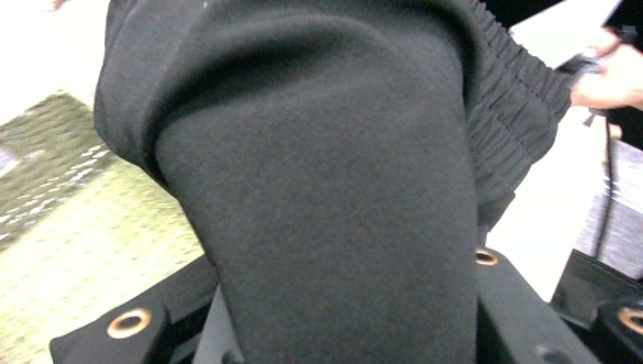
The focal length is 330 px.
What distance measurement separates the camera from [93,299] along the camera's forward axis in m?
0.335

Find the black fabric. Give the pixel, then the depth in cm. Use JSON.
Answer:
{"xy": [326, 175], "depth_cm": 5.8}

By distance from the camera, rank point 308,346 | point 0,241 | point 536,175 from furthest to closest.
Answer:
point 536,175 → point 0,241 → point 308,346

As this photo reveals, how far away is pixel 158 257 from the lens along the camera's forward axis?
35.8 cm

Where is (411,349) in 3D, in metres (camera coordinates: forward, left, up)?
(0.055, -0.015, -0.028)

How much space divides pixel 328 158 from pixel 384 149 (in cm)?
1.0

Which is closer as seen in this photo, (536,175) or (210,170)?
(210,170)

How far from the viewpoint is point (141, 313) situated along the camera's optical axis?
6.7cm

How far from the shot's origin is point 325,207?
0.058 metres

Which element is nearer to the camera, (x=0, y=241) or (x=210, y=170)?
(x=210, y=170)

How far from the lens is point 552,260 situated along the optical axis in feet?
1.297

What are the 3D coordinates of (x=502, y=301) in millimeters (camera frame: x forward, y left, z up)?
(64, -36, -23)

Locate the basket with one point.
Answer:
(69, 234)

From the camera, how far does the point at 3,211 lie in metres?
0.347

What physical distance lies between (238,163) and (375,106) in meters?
0.027

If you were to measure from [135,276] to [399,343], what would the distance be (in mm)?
368

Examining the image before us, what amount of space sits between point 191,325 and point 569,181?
0.532 m

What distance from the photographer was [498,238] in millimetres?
401

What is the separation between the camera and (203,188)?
0.061m
